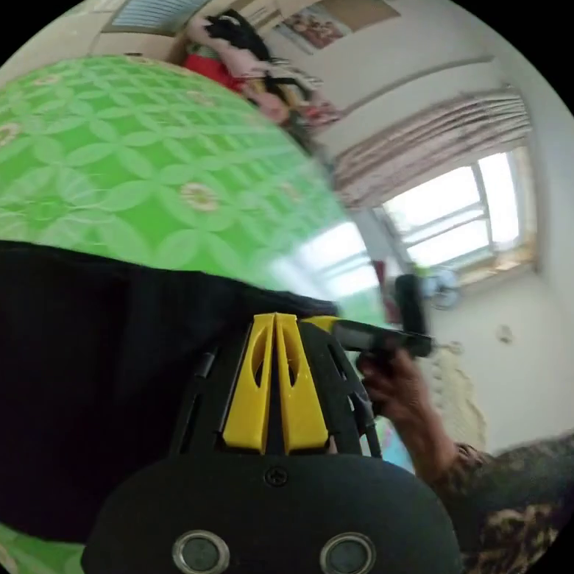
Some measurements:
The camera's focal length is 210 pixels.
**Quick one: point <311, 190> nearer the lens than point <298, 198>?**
no

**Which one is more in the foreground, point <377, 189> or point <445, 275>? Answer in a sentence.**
In the depth comparison of point <377, 189> and point <445, 275>, the closer one is point <377, 189>.

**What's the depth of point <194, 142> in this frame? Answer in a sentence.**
In camera coordinates, point <194, 142> has a depth of 0.28 m.

